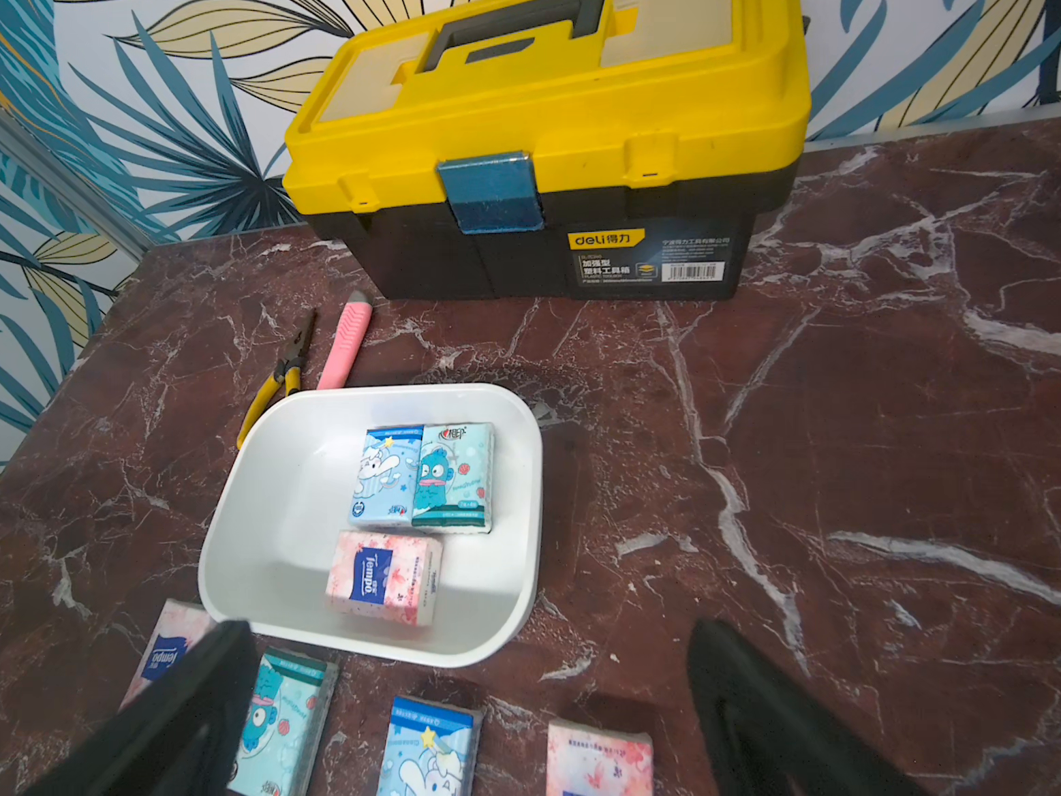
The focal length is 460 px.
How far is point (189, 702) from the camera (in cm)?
7.5
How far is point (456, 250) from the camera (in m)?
0.391
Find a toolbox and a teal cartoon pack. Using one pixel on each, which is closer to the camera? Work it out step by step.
Toolbox: pixel (550, 138), depth ≈ 28.3 cm
Teal cartoon pack: pixel (454, 499), depth ≈ 32.6 cm
Depths: 28.3 < 32.6
Closer to the camera: toolbox
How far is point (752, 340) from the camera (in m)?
0.347
